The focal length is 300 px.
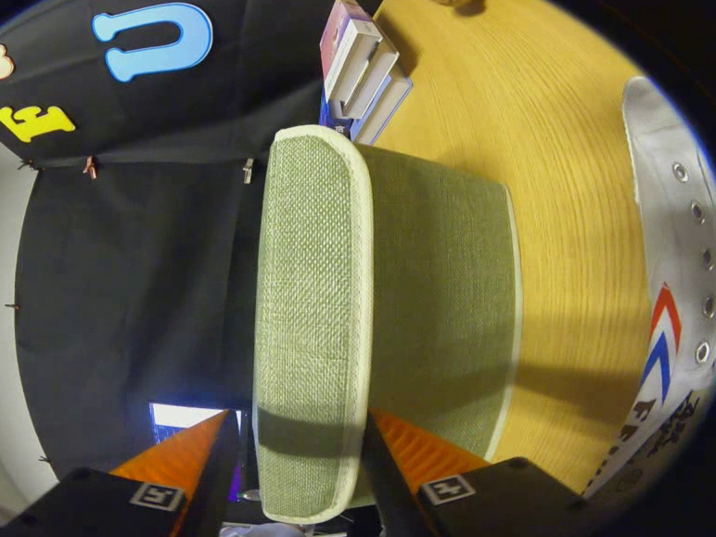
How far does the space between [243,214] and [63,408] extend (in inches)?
51.54

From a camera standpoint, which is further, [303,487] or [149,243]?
[149,243]

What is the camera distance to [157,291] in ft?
3.208

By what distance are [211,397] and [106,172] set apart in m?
1.234

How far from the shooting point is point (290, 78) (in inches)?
29.62

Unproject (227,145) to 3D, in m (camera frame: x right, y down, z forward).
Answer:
(-0.494, -0.588, 1.056)

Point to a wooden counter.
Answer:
(559, 133)

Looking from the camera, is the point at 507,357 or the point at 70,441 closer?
the point at 507,357

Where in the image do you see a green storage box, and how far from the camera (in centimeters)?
(429,300), 16.3 centimeters

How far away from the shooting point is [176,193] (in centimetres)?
104.5

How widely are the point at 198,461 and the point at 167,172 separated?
1.332 metres

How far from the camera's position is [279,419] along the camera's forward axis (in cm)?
11.2

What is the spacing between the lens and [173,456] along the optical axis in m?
0.073

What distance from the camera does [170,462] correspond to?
0.226 ft

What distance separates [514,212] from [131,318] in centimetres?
125.1

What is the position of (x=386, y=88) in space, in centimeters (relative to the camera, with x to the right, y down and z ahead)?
(5.2, -27.8, 34.2)

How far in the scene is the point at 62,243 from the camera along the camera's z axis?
85.0cm

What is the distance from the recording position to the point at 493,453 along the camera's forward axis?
0.177m

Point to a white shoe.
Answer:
[680,253]

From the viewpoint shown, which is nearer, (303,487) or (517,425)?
(303,487)
